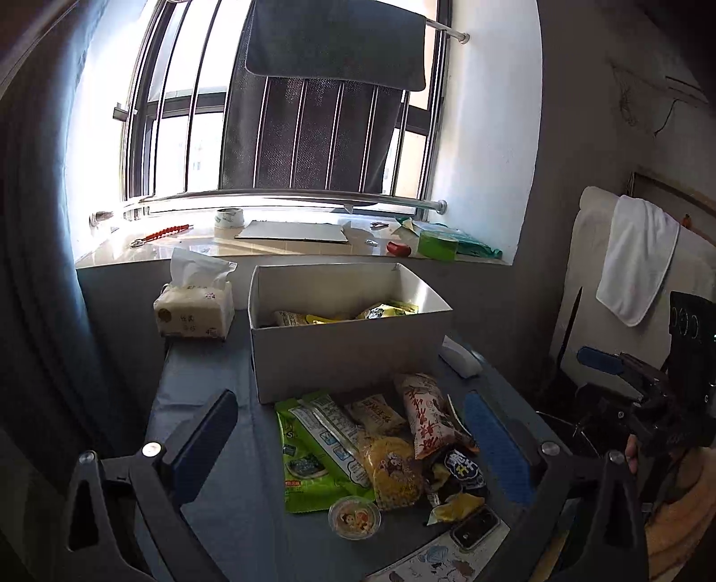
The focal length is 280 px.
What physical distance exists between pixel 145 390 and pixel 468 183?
48.85 inches

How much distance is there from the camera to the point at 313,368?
1.117ft

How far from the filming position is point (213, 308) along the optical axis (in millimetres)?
415

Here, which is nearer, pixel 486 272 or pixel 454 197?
pixel 486 272

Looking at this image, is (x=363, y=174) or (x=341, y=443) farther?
(x=363, y=174)

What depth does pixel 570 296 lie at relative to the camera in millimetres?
662

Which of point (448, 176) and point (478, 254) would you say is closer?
point (478, 254)

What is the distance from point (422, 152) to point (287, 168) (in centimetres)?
56.7

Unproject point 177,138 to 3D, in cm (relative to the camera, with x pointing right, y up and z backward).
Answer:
(-59.5, 58.3, -66.1)

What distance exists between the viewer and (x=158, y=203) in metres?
0.733

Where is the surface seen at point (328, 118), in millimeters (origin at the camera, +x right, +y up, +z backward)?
(-83, 658, -780)

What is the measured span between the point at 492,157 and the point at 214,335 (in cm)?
97.0

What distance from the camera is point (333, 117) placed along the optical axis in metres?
0.782

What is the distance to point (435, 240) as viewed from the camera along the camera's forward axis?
62.5cm

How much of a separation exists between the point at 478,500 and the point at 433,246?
1.819 feet

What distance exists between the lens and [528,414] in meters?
0.363

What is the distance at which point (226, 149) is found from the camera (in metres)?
0.740
